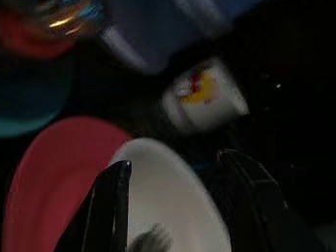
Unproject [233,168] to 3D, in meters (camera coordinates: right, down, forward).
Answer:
(0.016, 0.010, 0.098)

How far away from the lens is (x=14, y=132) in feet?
0.745

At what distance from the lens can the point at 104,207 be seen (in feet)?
0.283

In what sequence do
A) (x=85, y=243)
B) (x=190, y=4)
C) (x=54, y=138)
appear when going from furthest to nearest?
(x=190, y=4)
(x=54, y=138)
(x=85, y=243)

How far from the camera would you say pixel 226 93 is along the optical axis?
46.0 cm

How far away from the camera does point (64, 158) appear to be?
23.8 centimetres

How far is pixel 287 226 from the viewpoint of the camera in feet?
0.264

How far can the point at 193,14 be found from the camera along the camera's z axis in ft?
1.277

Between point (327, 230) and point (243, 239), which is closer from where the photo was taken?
point (243, 239)

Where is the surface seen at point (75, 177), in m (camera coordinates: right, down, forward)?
(-0.059, 0.032, 0.245)

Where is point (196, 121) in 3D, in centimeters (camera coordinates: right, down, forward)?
(3.3, -0.6, 47.6)

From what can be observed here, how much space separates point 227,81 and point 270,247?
1.342ft

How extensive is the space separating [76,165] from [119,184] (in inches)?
6.35

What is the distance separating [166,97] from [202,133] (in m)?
0.063

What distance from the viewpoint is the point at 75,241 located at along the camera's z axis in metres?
0.078

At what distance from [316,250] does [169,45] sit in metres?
0.388

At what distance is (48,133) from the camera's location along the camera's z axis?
0.749ft

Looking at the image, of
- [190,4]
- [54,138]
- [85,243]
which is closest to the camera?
[85,243]

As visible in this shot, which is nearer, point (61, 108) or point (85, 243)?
point (85, 243)

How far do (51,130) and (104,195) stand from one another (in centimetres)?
15.4

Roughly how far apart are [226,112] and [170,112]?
66 millimetres

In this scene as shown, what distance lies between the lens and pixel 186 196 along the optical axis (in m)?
0.277

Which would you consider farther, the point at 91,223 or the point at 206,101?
the point at 206,101
